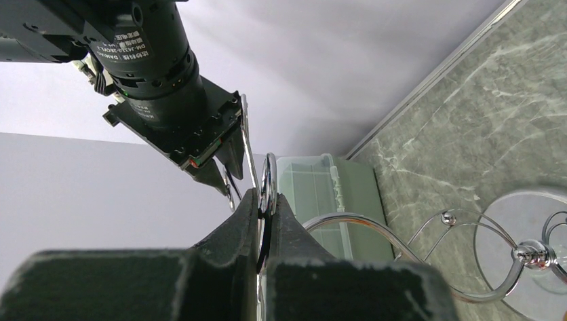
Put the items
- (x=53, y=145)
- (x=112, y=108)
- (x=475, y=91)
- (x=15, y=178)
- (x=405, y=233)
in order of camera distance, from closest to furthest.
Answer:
1. (x=112, y=108)
2. (x=475, y=91)
3. (x=405, y=233)
4. (x=15, y=178)
5. (x=53, y=145)

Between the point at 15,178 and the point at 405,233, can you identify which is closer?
the point at 405,233

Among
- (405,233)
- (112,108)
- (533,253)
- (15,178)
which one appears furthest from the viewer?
(15,178)

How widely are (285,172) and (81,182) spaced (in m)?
0.43

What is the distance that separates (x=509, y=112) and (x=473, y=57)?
0.341 feet

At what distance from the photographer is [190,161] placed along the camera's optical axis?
9.04 inches

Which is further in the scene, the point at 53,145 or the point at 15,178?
the point at 53,145

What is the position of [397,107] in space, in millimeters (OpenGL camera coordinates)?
(229, 107, -592)

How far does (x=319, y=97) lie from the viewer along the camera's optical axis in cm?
58.7

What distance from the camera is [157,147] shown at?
0.739 ft

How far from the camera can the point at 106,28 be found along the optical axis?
12.8cm

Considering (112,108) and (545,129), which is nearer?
(112,108)

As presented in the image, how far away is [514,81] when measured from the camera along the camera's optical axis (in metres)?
0.36

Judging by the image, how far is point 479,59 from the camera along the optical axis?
0.41m

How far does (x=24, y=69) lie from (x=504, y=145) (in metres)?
0.72

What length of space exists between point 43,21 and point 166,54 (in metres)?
0.07

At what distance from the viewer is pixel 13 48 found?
164 mm

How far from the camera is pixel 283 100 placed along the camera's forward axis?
58.8cm

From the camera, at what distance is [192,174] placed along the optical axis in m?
0.23

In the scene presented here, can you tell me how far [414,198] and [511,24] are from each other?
279 millimetres

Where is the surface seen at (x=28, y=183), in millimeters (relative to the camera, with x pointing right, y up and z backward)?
(-515, -46, -580)

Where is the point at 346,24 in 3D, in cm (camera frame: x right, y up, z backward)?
(9.4, 20.4, -44.1)

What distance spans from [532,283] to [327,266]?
401 mm
